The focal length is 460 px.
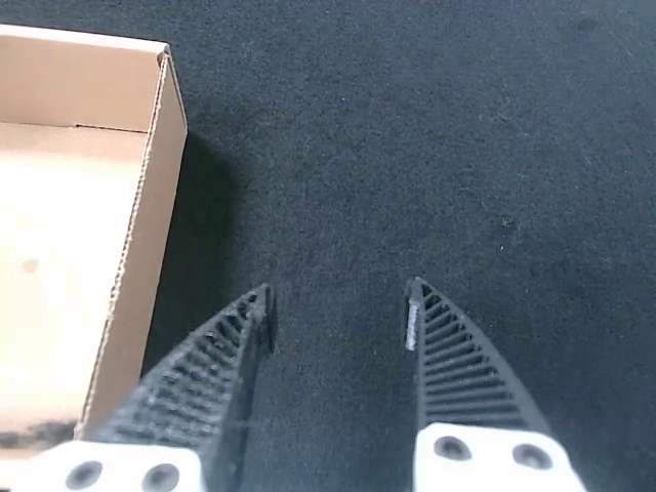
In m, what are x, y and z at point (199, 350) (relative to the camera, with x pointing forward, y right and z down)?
(0.103, -0.027, 0.024)

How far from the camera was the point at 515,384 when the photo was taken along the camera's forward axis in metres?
0.092

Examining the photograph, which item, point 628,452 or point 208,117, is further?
point 208,117

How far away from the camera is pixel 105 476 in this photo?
0.072m

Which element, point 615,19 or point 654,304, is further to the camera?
point 615,19

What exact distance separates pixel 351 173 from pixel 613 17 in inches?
8.00

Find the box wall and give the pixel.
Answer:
(144, 235)

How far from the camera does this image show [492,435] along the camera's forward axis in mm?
79

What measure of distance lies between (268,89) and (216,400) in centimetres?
18.4

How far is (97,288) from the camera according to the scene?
18.6 cm

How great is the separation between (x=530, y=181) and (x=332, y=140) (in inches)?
3.85

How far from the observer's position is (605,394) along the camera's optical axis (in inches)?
7.25

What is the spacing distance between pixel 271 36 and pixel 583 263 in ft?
0.641

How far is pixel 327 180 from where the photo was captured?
217mm

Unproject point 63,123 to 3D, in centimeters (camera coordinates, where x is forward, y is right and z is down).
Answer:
(21.4, -11.9, -5.4)

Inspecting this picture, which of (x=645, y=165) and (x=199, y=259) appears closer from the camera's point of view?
(x=199, y=259)

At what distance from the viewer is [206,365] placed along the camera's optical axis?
0.099m

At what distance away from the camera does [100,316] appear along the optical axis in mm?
183
